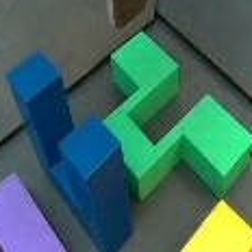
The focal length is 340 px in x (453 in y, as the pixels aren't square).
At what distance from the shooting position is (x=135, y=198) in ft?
1.047

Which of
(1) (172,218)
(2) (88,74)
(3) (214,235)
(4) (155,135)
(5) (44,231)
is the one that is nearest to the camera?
(3) (214,235)

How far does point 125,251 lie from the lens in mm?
296

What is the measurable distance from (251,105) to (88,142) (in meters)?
0.208

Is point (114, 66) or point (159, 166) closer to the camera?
point (159, 166)

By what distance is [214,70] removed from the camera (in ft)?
1.275

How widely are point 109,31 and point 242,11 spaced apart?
0.152 m

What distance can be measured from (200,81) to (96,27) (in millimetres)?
127

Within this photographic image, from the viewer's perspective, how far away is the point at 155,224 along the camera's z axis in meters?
0.304

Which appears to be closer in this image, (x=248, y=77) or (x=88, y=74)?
(x=248, y=77)

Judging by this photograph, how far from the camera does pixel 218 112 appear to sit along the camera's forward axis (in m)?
0.320

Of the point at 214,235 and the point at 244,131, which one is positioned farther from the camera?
the point at 244,131

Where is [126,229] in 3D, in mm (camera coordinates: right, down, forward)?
(1, 65, 288)

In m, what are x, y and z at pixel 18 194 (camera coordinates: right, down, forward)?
(-0.090, 0.044, 0.299)

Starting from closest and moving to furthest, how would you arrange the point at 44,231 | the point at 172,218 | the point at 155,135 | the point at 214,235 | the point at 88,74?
the point at 214,235, the point at 44,231, the point at 172,218, the point at 155,135, the point at 88,74

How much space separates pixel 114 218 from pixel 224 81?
0.191m

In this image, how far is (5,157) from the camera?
0.357 metres

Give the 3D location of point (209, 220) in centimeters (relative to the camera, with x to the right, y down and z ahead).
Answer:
(6.6, 5.6, 26.0)

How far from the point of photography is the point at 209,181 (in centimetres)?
30.9

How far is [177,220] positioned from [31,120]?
13.9 centimetres

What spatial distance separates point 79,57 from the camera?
391 millimetres

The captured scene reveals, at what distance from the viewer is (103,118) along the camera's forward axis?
372 mm
